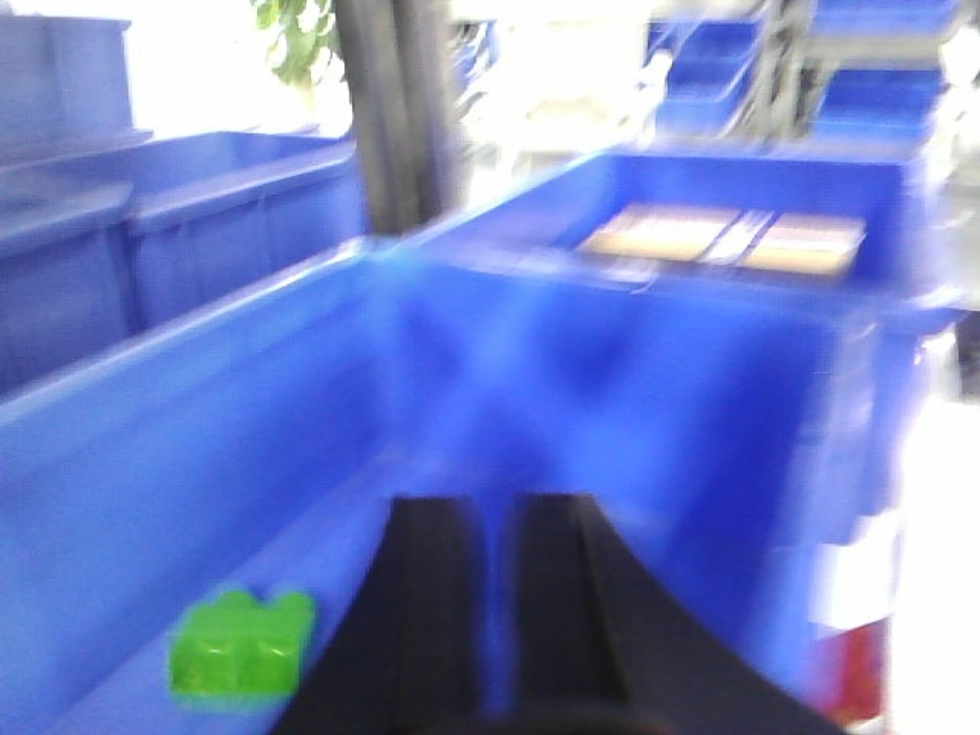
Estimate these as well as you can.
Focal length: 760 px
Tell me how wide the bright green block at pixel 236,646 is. The bright green block at pixel 236,646: about 65 mm.
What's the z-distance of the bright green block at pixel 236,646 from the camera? Roughly 385 mm.
